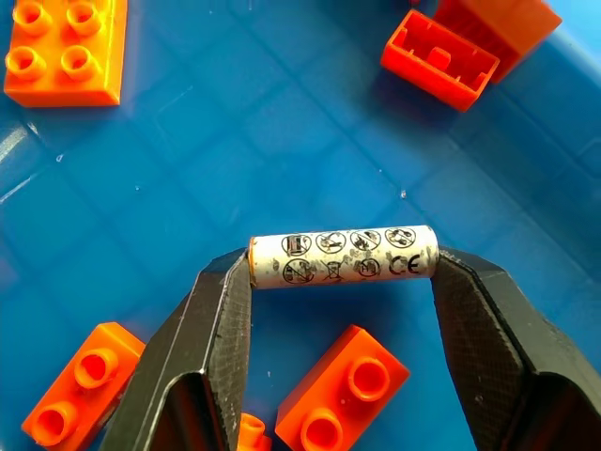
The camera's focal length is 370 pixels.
- length estimate for the silver-grey battery seen at (343, 256) (centimeters): 5
- depth to the silver-grey battery seen at (343, 256) (centimeters): 9
